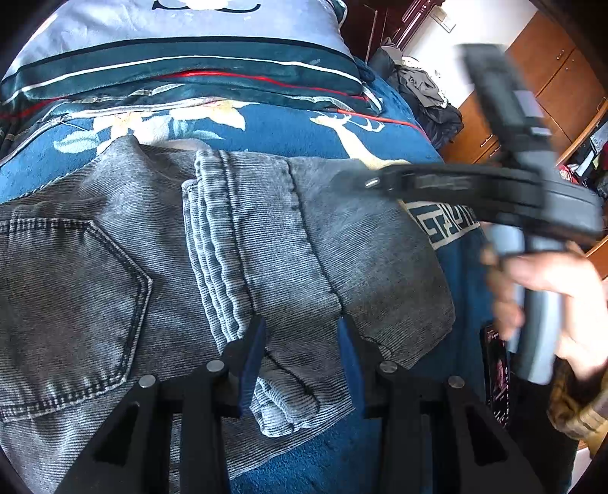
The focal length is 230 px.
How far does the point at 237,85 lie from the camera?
22.7 cm

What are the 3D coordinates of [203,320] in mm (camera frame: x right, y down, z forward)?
(-52, 31, 114)

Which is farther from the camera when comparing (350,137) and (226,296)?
(350,137)

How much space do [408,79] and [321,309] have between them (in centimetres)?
76.2

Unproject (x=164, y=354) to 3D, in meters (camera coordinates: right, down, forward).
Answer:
(-0.067, 0.046, 0.095)

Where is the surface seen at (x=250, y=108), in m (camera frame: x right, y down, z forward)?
(-0.057, -0.174, 0.221)

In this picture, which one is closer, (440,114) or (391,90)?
(391,90)

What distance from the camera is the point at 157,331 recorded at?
0.324 ft

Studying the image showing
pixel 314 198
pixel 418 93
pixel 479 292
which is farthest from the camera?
pixel 418 93

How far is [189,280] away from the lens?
0.12m

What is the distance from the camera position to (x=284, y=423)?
89 mm

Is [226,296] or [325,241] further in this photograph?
[325,241]

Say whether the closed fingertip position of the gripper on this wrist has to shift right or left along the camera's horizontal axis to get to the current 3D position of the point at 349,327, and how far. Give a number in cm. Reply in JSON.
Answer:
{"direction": "right", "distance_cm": 2.3}

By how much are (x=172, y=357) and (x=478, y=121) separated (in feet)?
5.47

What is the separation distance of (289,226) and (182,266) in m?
0.07

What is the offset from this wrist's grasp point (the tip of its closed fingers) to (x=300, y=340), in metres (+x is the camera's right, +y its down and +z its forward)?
(0.000, 0.006, -0.014)

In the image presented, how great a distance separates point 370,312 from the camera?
5.40 inches

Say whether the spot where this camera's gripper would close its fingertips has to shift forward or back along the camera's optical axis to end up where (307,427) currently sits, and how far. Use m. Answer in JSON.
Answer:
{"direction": "back", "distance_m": 0.035}

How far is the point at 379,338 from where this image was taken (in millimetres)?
130

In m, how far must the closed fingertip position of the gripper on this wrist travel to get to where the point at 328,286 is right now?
0.03

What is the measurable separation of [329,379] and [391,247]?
0.339 ft

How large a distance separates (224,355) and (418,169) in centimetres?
12.3

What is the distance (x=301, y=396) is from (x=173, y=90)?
310mm

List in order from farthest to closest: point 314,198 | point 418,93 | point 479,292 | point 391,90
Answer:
point 418,93 > point 391,90 > point 479,292 > point 314,198

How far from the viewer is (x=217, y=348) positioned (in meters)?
0.11

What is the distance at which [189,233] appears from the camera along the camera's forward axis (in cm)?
12.7

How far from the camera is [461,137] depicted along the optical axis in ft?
3.45
